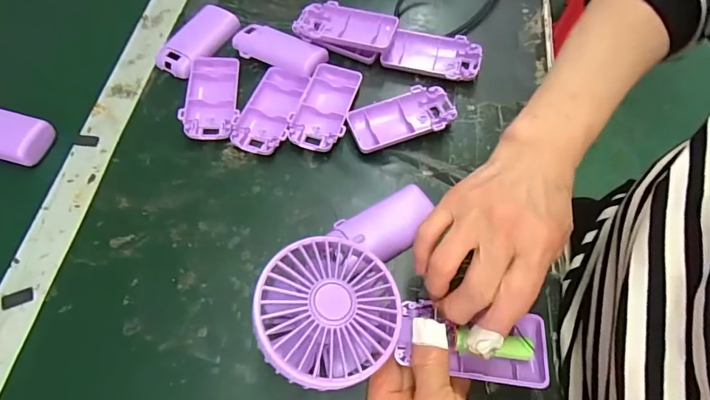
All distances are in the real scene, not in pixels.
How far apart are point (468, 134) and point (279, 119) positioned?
0.174 metres

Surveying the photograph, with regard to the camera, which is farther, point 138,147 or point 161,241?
point 138,147

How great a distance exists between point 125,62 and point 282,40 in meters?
0.165

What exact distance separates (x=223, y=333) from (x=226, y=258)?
58 mm

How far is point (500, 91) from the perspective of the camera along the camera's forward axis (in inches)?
15.91

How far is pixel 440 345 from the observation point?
244mm

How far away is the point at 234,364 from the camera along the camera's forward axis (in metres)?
0.298

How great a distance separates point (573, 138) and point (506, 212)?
0.082 meters

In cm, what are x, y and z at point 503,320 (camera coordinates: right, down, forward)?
(8.3, 6.7, 23.4)

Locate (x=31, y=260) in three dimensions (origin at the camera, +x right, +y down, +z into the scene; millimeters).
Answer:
(-261, 49, 339)

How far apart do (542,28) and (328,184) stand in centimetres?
28.8

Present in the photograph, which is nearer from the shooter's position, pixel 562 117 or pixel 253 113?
pixel 562 117

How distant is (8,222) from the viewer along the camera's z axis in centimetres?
47.7

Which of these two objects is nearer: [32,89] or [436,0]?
[436,0]

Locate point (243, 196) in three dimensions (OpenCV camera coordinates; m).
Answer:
(-0.096, -0.003, 0.361)

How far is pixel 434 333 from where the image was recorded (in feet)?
0.811

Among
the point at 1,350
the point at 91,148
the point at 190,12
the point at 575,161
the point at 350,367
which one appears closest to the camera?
the point at 350,367

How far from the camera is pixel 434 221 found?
10.37 inches

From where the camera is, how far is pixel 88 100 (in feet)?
3.120

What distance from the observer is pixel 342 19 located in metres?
0.433

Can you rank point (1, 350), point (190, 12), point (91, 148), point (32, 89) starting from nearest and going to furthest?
1. point (1, 350)
2. point (91, 148)
3. point (190, 12)
4. point (32, 89)

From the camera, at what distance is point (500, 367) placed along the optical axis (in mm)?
264

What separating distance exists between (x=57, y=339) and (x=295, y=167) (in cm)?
22.1
